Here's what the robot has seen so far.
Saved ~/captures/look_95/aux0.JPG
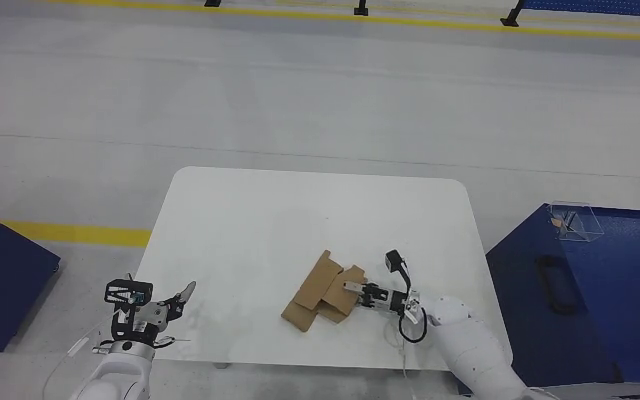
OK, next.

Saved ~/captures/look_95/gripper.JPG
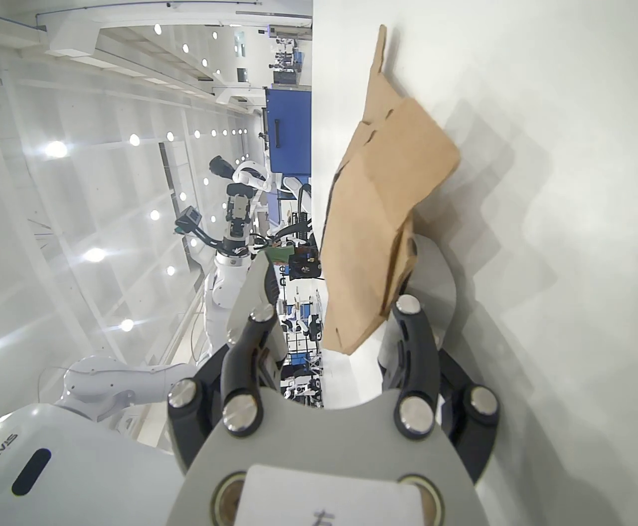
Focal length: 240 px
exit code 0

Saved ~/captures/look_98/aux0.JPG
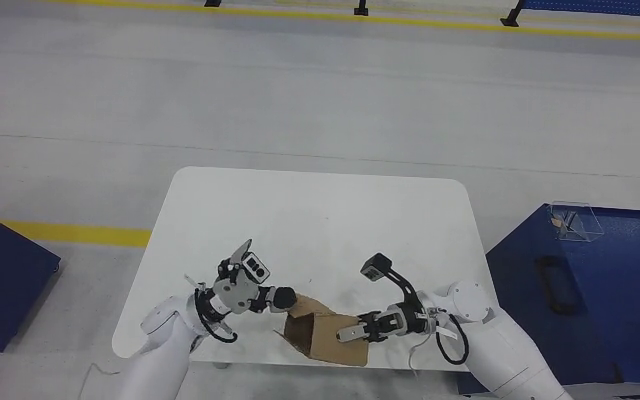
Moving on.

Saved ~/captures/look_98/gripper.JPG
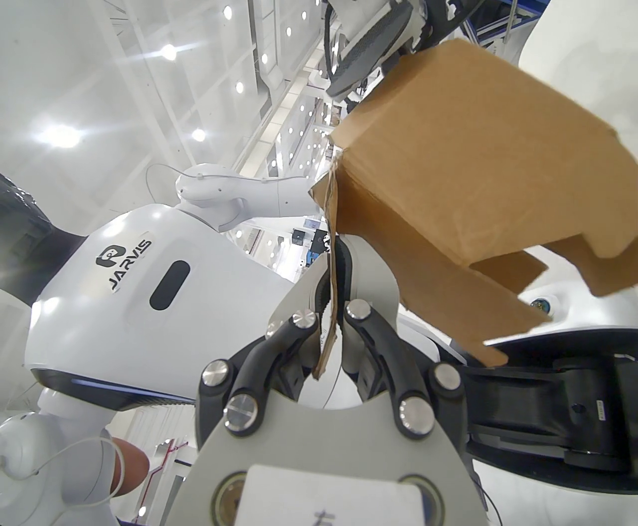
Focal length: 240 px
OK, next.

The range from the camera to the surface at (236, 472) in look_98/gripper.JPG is 0.05 m.
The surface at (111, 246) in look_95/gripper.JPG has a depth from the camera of 4.17 m.
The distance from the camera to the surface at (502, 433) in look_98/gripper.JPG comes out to 0.57 m.
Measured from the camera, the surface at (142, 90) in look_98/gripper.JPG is 3.42 m away.
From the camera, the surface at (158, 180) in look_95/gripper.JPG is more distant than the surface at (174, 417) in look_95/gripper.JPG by 5.08 m.
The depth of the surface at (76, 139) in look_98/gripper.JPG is 2.92 m.
